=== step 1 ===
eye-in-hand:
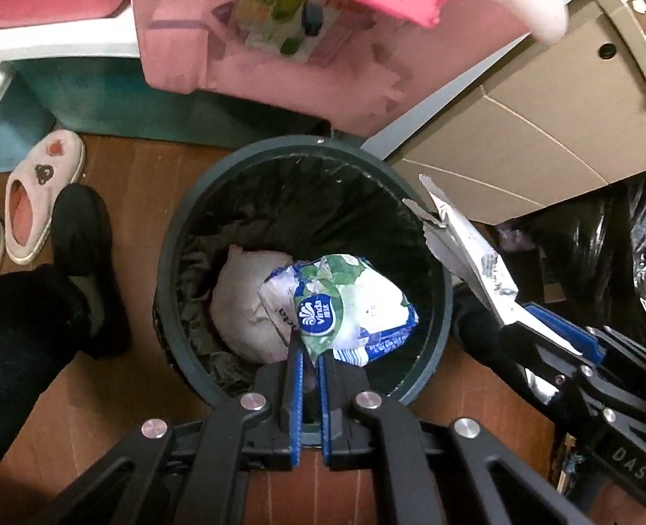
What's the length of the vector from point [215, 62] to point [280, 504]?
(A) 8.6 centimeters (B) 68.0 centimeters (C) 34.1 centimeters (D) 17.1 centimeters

B

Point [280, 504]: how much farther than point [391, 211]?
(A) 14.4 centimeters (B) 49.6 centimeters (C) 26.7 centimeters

A

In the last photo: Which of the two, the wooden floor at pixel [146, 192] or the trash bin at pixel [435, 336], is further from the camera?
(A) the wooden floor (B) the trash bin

A

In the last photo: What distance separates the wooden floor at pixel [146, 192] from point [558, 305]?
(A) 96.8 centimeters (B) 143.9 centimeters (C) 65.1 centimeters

A

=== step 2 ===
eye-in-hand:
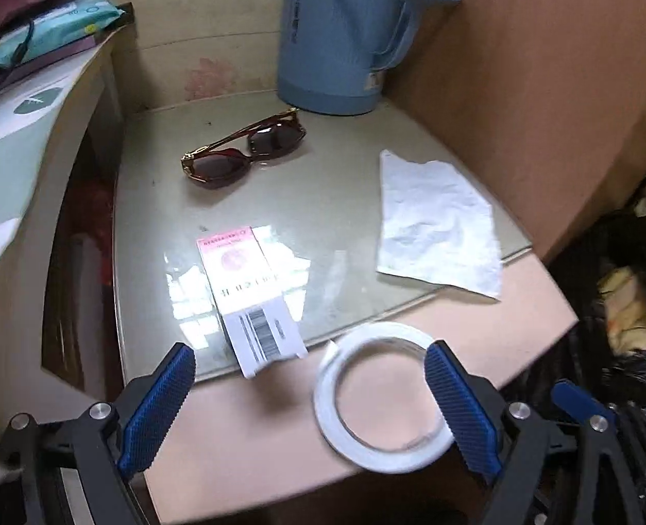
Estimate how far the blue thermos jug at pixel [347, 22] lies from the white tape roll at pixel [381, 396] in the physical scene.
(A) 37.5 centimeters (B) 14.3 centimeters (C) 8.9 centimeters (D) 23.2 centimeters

A

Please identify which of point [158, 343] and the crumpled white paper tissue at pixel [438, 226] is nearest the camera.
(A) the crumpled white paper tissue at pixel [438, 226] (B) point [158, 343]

B

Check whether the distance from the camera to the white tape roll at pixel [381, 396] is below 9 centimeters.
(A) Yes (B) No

B

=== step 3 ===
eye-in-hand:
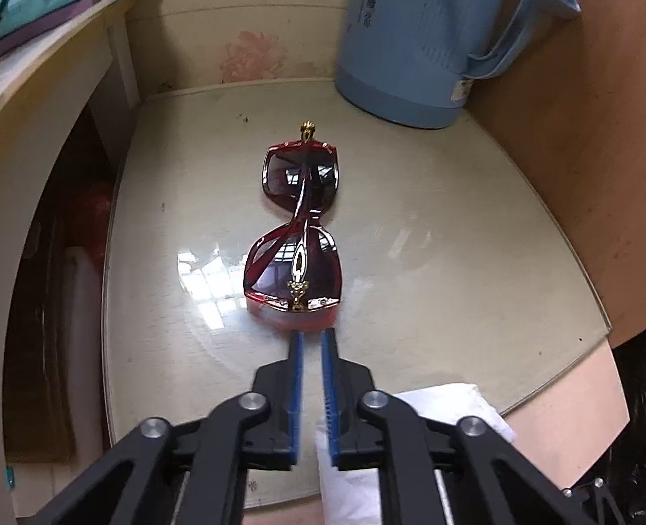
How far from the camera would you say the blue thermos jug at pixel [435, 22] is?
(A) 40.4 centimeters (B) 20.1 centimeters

B

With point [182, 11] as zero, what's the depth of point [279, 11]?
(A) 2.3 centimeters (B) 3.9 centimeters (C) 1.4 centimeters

B

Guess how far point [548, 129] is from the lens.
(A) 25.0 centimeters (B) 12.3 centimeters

A

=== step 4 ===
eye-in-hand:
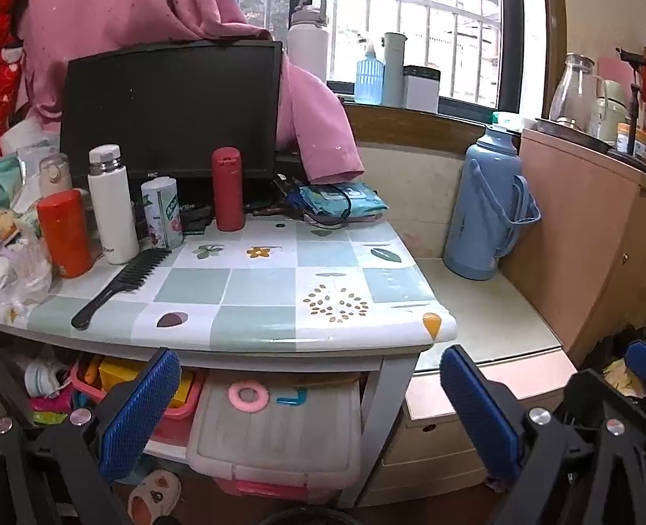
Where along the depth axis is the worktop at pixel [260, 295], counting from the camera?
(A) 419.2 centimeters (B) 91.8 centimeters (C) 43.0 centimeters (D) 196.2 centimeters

C

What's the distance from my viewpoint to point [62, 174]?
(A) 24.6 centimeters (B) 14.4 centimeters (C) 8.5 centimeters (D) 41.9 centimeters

D

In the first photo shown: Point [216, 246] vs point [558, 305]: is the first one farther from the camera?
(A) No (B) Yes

A

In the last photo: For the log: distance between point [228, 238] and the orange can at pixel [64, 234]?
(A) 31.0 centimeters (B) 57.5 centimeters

A

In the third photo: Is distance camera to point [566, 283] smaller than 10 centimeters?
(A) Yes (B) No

B

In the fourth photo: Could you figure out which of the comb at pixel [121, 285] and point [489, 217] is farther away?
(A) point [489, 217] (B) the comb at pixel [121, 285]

A

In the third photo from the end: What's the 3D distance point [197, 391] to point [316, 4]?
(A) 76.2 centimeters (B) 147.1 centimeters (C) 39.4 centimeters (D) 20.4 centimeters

C

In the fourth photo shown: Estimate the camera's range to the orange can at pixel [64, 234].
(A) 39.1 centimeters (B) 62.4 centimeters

A

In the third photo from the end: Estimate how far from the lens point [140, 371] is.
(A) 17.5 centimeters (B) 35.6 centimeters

A

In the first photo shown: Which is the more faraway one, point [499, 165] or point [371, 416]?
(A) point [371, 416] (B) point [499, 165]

B

